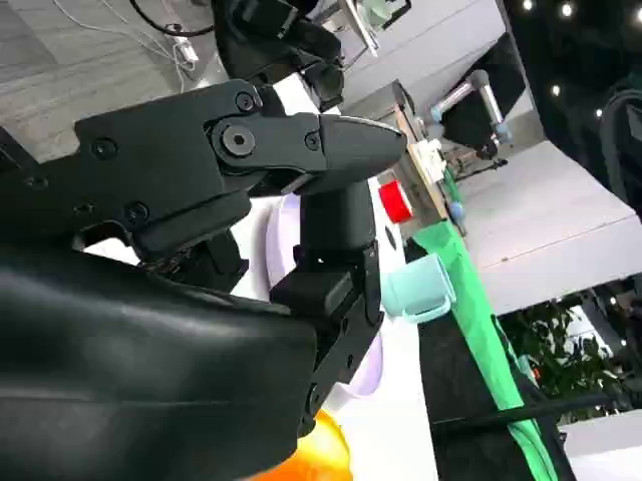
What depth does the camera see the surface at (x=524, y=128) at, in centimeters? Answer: 304.8 cm.
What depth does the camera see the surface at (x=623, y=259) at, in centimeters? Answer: 230.3 cm.
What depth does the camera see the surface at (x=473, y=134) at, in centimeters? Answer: 234.6 cm.
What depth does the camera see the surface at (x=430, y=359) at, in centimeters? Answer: 92.1 cm.
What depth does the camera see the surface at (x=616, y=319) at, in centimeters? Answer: 420.8 cm.
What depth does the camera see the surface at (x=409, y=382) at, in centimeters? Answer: 54.0 cm.
